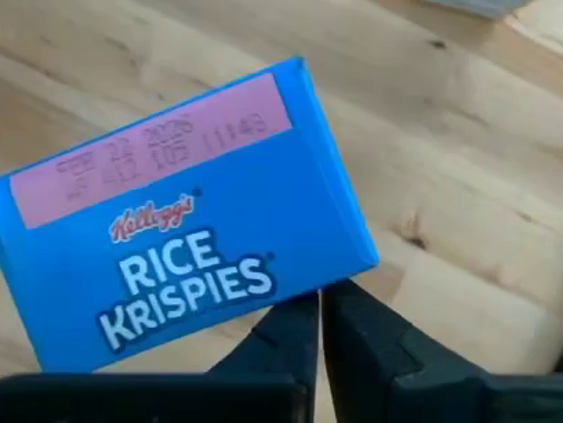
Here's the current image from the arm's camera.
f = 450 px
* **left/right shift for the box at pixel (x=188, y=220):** 2.7 cm left
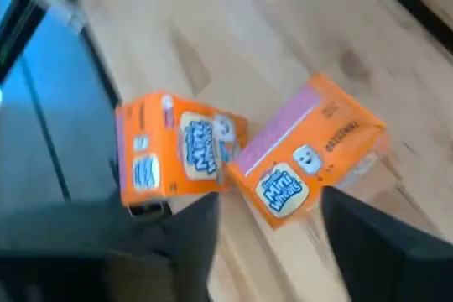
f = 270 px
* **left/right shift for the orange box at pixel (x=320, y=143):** 2.4 cm right
